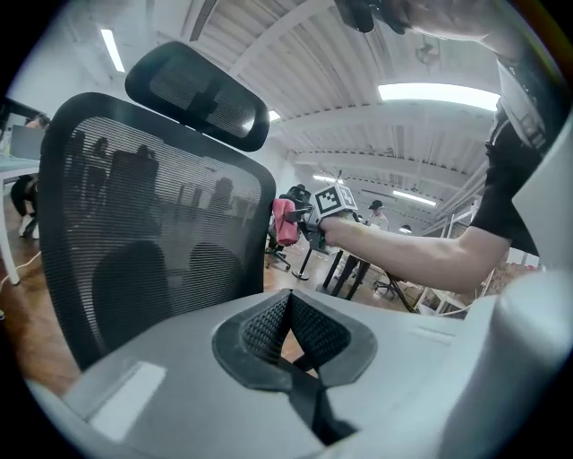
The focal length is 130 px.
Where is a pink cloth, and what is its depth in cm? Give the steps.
Location: (287, 231)
Opposite edges: (282, 199), (287, 245)
Apparent size = √((287 − 282)² + (245 − 199)²) = 46 px
Physical size ≈ 13.9 cm
Depth = focal length × physical size / apparent size = 130 × 13.9 / 46 = 39.3 cm
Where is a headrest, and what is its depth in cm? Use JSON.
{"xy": [209, 112], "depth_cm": 21.8}
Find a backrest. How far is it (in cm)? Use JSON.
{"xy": [167, 222], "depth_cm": 17.9}
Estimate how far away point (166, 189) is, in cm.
17.5
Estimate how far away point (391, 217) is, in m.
4.543
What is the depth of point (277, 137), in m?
3.764
